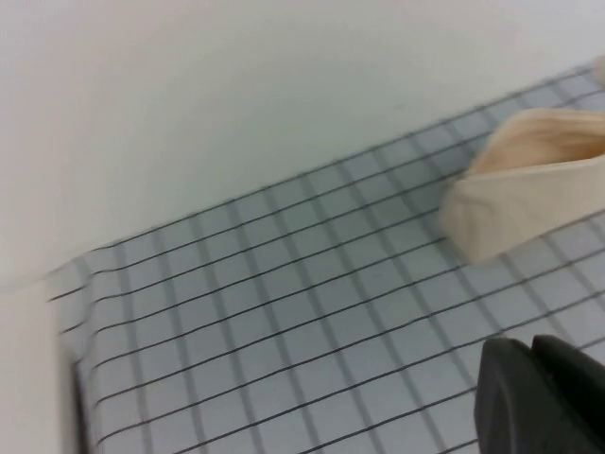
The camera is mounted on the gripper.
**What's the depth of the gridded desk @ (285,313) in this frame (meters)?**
0.595 m

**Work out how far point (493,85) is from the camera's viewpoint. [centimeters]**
71.8 cm

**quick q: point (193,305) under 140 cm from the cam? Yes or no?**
yes

